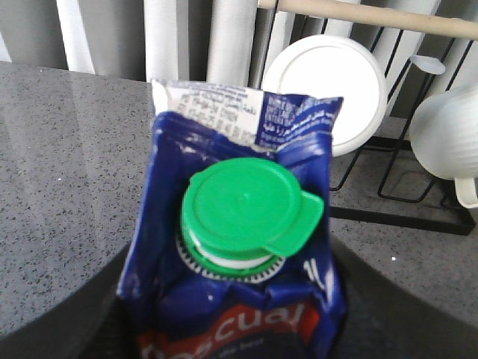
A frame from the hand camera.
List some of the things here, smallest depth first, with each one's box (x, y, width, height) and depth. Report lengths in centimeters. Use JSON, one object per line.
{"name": "white plate", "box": [262, 35, 125, 121], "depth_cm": 25.0}
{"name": "white mug", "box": [409, 84, 69, 125], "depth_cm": 29.5}
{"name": "black wire dish rack", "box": [330, 40, 146, 195], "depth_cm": 35.3}

